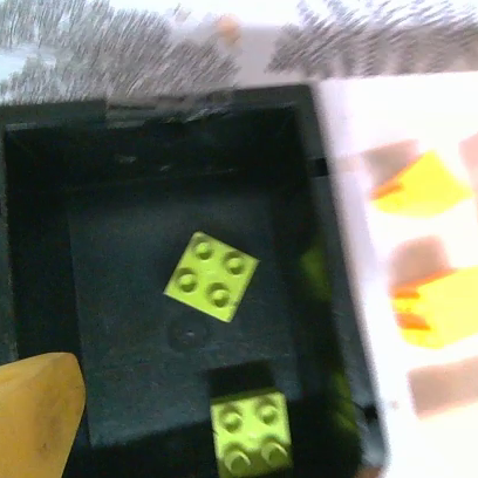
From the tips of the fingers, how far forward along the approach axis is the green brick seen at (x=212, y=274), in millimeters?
104 millimeters from the fingertips.

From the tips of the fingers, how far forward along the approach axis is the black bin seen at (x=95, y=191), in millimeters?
133 millimeters from the fingertips.

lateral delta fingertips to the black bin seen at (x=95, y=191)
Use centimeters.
Approximately 10 centimeters to the left.

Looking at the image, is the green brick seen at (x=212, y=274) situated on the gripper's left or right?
My answer: left.

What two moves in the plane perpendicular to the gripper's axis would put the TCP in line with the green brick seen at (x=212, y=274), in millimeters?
Move the gripper 41 millimeters to the left and 48 millimeters down.

